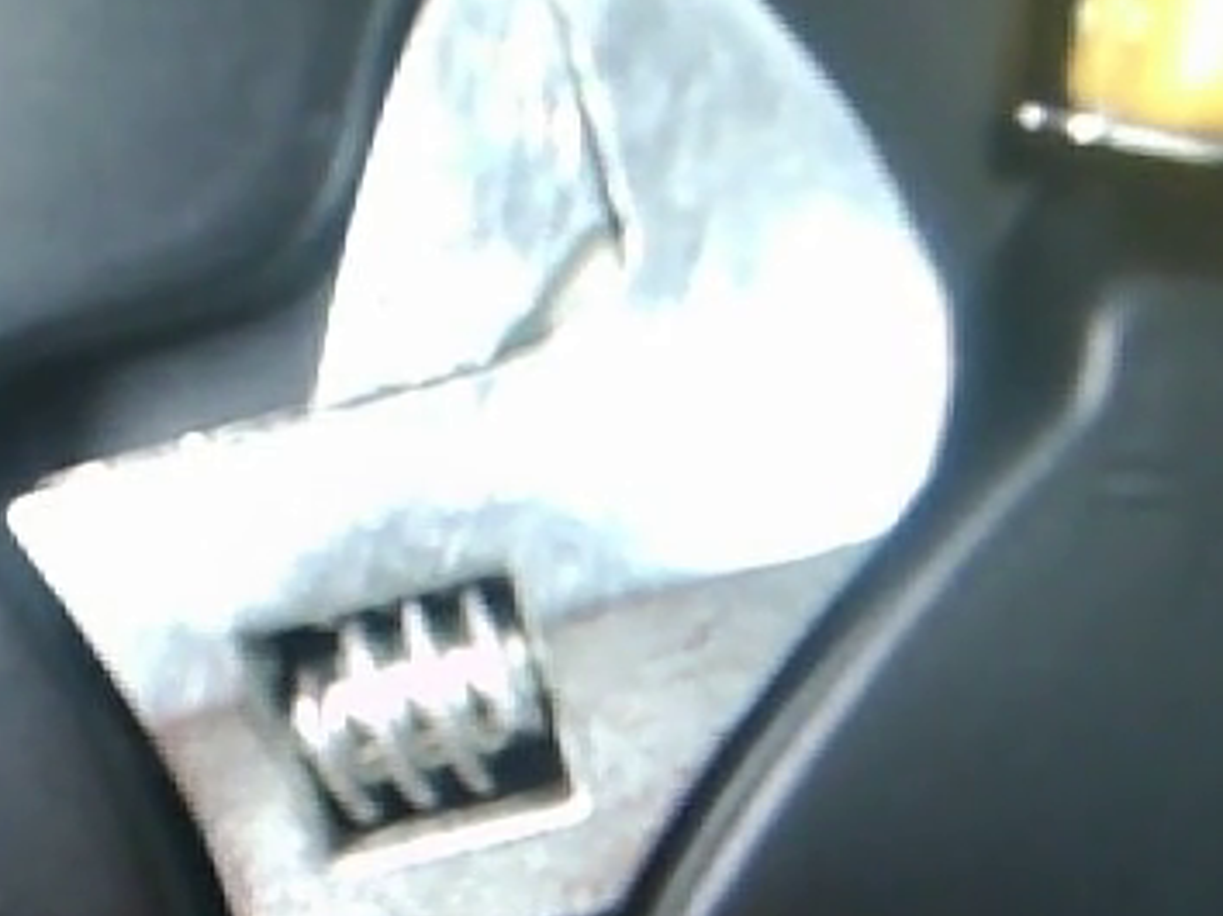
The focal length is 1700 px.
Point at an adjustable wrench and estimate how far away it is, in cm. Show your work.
Pixel: (464, 592)
Endpoints: (208, 843), (813, 65)
Size in the image = √((813 - 208)² + (843 - 65)²) = 986 px
Physical size ≈ 5.3 cm
Distance from the camera = focal length · physical size / size in the image = 1700 · 5.3 / 986 = 9.1 cm
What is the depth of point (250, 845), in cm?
10.0
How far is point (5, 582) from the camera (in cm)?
9.3
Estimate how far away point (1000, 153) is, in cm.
8.6
